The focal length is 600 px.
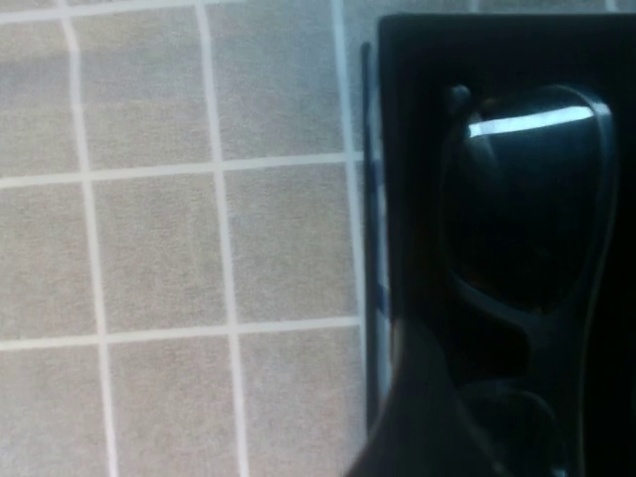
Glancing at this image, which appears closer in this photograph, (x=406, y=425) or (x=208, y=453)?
(x=406, y=425)

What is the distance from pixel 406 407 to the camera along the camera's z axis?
0.081 metres

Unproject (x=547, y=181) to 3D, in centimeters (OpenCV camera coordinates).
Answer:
(6.4, -1.7, 16.2)

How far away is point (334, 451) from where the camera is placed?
176 mm

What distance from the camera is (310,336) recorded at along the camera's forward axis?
176 mm

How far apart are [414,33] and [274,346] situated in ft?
0.320

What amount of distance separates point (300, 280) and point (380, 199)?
33 millimetres

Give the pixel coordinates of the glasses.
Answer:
[532,209]

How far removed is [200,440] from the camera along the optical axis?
17.7 cm

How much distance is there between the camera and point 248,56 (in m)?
0.174

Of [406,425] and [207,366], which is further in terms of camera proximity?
[207,366]

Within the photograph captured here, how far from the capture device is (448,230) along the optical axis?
0.164 meters

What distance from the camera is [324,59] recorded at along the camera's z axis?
17.4 centimetres

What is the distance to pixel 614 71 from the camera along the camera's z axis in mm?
162

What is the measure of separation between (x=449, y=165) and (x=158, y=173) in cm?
8.3

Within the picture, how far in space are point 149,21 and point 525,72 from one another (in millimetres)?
107

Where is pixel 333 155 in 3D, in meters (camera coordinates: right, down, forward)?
(0.007, -0.026, 0.174)
